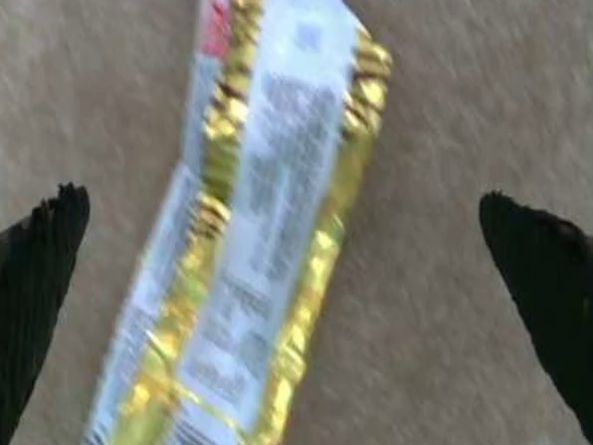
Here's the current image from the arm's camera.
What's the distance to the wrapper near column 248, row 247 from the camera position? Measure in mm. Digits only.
186

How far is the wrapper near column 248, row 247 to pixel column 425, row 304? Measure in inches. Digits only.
3.0

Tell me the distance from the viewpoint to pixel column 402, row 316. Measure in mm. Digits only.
206

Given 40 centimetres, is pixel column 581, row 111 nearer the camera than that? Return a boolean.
true

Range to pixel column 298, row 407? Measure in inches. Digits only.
8.1

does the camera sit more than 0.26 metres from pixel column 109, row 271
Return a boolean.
false

